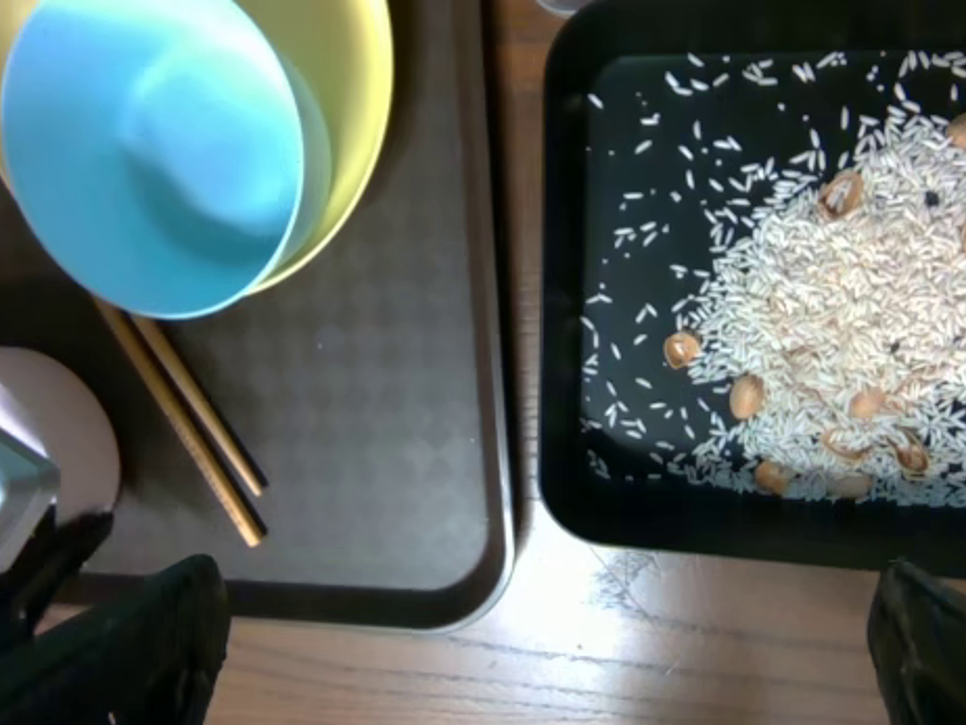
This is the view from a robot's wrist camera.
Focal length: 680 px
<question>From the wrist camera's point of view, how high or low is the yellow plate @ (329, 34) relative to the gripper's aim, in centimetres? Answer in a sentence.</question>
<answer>In the gripper's frame, the yellow plate sits relative to its pointing line, up or down, at 8.2 centimetres up.</answer>
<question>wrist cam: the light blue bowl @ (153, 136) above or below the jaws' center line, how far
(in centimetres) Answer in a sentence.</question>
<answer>In the end effector frame, the vertical misalignment between the approach axis and the light blue bowl is 4.4 centimetres up.</answer>
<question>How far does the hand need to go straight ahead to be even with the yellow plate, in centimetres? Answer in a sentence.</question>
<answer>The approach depth from the fingertips to the yellow plate is about 22.3 centimetres.</answer>
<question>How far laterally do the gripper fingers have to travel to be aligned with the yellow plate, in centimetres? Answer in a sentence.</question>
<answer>The TCP must translate sideways to align with the yellow plate, by 8.4 centimetres left.</answer>
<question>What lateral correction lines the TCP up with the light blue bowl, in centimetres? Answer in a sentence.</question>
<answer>The sideways correction needed to align the end effector with the light blue bowl is 16.2 centimetres left.</answer>
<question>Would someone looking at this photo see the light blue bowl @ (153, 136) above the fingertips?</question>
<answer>Yes.</answer>
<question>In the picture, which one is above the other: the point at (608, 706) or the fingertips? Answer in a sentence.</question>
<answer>The fingertips appear above the point at (608, 706) in the picture.</answer>
